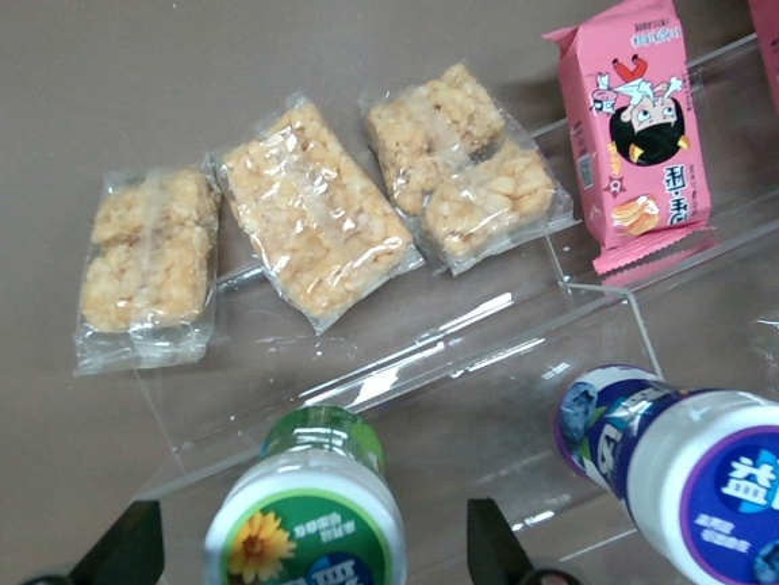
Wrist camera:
Gripper needs to go left or right to reach the snack packs?
left
Up or down in the image to point at the snack packs?
up
closer to the fingers: the green gum near [311, 551] or the blue gum near [686, 481]
the green gum
depth from camera for the snack packs
A rough figure will do.
27 centimetres
